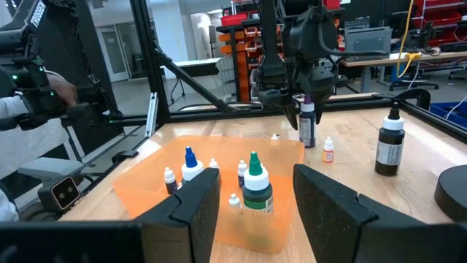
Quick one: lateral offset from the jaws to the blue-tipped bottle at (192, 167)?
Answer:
Roughly 2.5 inches to the left for the blue-tipped bottle at (192, 167).
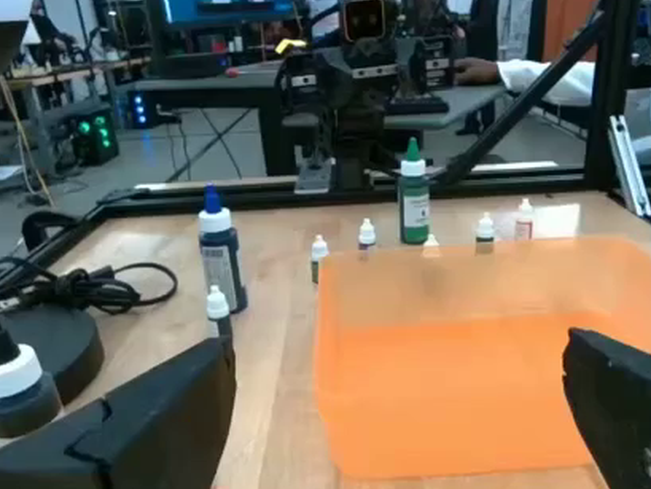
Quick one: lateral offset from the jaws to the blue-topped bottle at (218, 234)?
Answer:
Roughly 4.9 inches to the left for the blue-topped bottle at (218, 234).
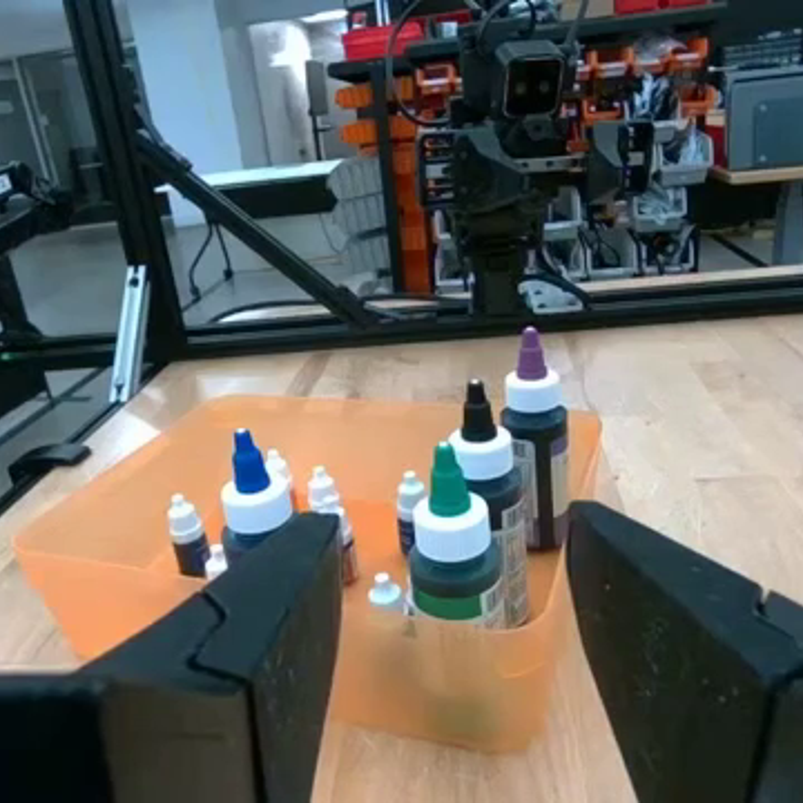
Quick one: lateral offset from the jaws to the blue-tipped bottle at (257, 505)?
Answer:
Roughly 2.4 inches to the left for the blue-tipped bottle at (257, 505).
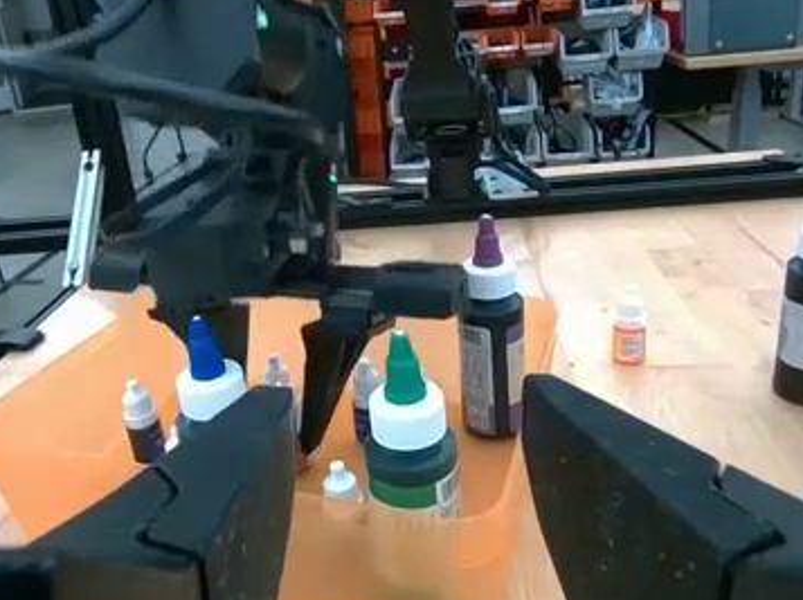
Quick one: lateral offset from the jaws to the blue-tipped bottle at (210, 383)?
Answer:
Roughly 2.5 inches to the left for the blue-tipped bottle at (210, 383).
